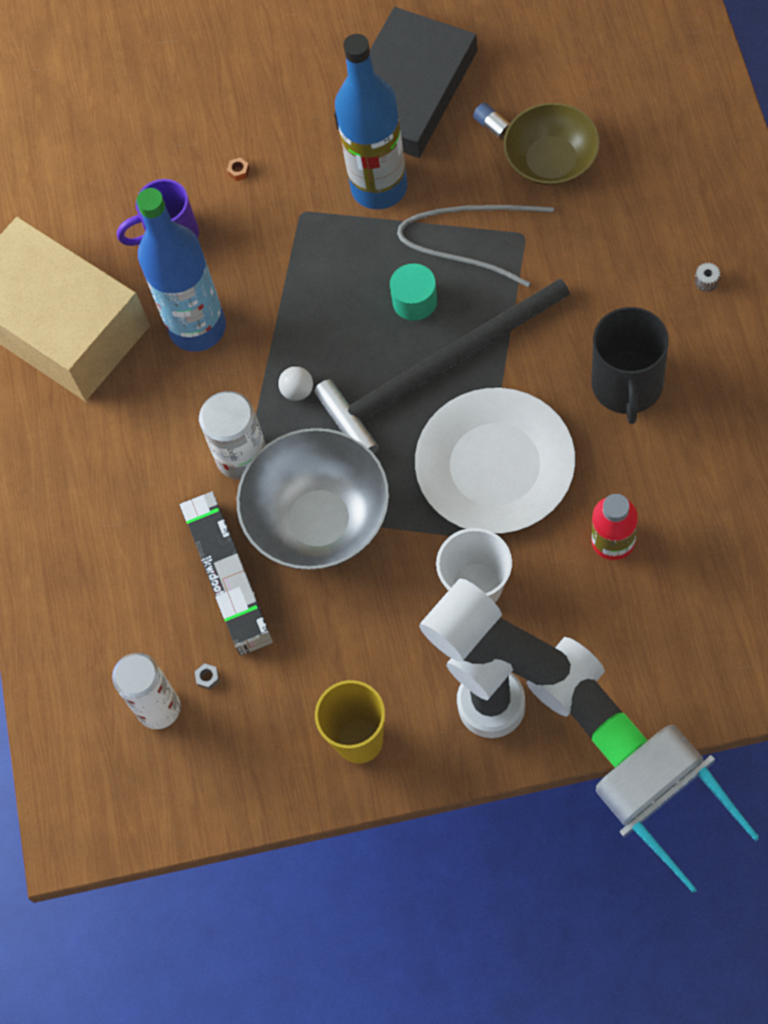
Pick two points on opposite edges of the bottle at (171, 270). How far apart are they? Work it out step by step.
True size: about 7.3 cm
Endpoints: (146, 279), (204, 259)
Apparent size = sqrt((204 - 146)^2 + (279 - 259)^2) = 61 px
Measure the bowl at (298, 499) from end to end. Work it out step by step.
True size: about 18.1 cm
Endpoints: (237, 499), (387, 499)
Apparent size = 387 - 237 = 150 px
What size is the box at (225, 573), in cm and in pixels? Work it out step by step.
True size: about 20.3 cm
Endpoints: (195, 498), (255, 648)
Apparent size = sqrt((255 - 195)^2 + (648 - 498)^2) = 162 px
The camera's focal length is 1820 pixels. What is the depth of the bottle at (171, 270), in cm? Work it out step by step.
Distance = focal length * true size / apparent size = 1820 * 7.3 / 61 = 217.8 cm
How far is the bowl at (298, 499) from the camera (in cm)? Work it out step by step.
Distance = focal length * true size / apparent size = 1820 * 18.1 / 150 = 219.6 cm
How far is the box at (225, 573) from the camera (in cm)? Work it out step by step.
Distance = focal length * true size / apparent size = 1820 * 20.3 / 162 = 228.1 cm
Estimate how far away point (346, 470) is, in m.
2.244
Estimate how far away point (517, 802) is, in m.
2.712
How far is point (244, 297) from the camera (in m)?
2.377
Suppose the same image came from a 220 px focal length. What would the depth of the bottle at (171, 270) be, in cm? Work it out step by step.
Distance = focal length * true size / apparent size = 220 * 7.3 / 61 = 26.3 cm
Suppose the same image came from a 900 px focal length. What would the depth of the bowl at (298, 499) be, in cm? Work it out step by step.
Distance = focal length * true size / apparent size = 900 * 18.1 / 150 = 108.6 cm
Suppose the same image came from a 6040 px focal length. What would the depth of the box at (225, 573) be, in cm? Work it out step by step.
Distance = focal length * true size / apparent size = 6040 * 20.3 / 162 = 756.9 cm
